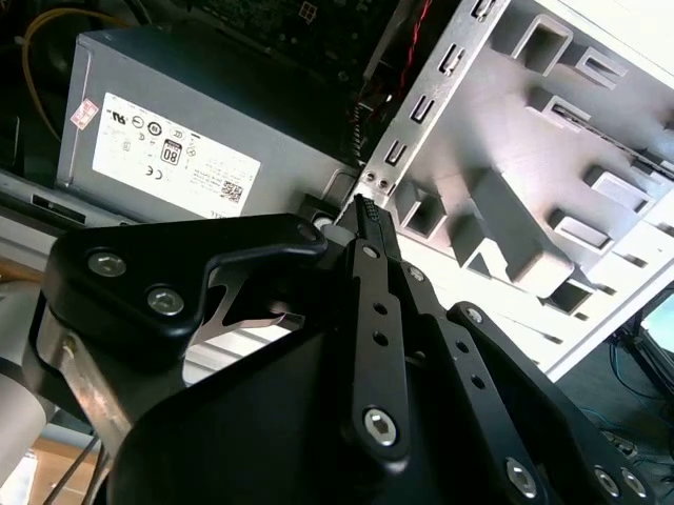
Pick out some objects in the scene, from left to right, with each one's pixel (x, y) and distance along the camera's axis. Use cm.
- gray power supply: [181, 121]; 19.7 cm
- green circuit board: [335, 40]; 30.2 cm

